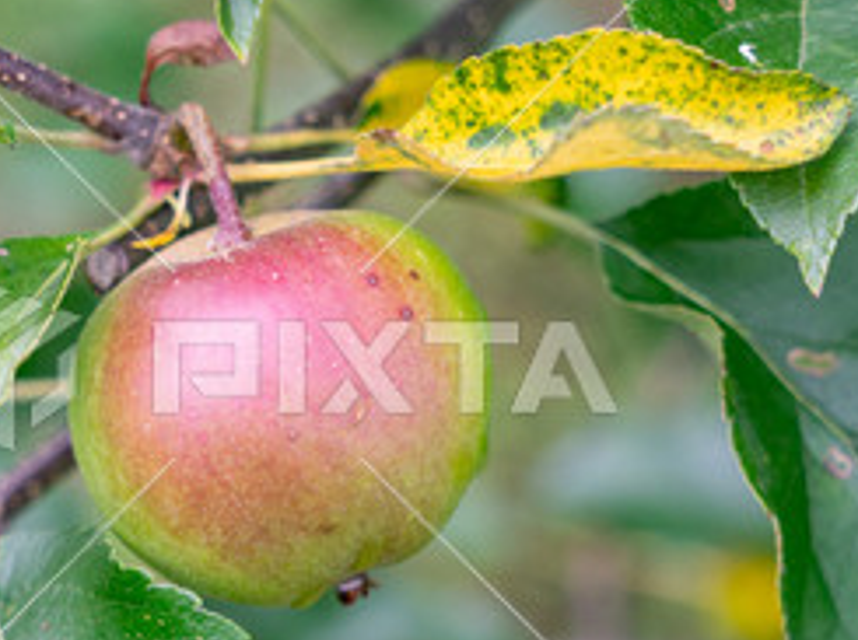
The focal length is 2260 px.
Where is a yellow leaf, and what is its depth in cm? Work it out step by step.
Pixel: (611, 113)
Edges: (362, 138), (849, 106)
Apparent span = sqrt((849 - 362)**2 + (138 - 106)**2) = 488 px
Physical span ~ 6.8 cm
Distance = focal length * physical span / apparent span = 2260 * 6.8 / 488 = 31.5 cm
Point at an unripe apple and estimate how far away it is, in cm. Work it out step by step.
Pixel: (281, 403)
Edges: (92, 494), (481, 313)
Apparent span = sqrt((481 - 92)**2 + (494 - 313)**2) = 429 px
Physical span ~ 6.3 cm
Distance = focal length * physical span / apparent span = 2260 * 6.3 / 429 = 33.2 cm
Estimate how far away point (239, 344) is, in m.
0.327
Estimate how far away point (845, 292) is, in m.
0.373
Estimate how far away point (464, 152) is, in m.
0.322
